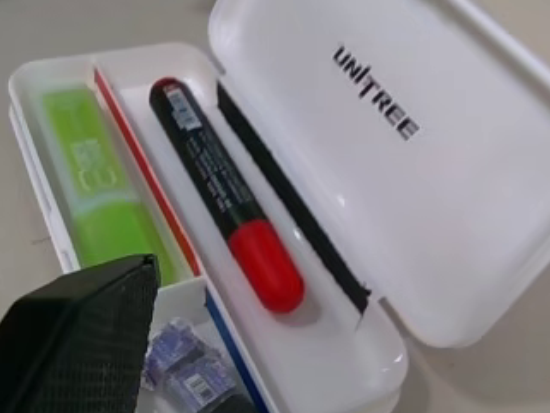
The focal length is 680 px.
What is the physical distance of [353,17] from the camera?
260 mm

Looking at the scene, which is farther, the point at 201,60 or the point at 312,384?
the point at 201,60

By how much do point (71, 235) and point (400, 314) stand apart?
0.117m

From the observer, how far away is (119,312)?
0.087m

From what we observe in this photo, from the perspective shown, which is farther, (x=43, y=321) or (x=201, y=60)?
(x=201, y=60)

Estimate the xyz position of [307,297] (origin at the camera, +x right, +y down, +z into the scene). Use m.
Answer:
(0.012, 0.032, 0.235)

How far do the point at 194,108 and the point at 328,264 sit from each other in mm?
90

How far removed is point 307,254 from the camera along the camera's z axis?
0.814ft

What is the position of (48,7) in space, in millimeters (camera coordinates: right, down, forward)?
(-118, -104, 367)

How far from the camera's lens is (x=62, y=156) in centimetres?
26.6

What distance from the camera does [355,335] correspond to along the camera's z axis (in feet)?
0.735

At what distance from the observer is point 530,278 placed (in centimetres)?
19.3

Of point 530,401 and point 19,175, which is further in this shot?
point 19,175

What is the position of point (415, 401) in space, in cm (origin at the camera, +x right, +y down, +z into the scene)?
(4.5, 6.3, 21.3)

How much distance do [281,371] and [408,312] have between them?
0.047 meters

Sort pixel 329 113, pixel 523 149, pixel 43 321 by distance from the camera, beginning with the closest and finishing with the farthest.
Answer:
pixel 43 321, pixel 523 149, pixel 329 113

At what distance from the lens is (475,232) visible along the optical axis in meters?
0.210

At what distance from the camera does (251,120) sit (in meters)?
0.291

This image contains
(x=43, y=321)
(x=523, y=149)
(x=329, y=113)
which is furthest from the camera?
(x=329, y=113)

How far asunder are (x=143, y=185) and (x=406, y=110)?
0.333 ft

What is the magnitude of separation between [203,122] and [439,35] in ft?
0.332

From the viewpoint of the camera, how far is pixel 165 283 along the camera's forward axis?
0.745 feet

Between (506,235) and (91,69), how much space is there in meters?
0.196
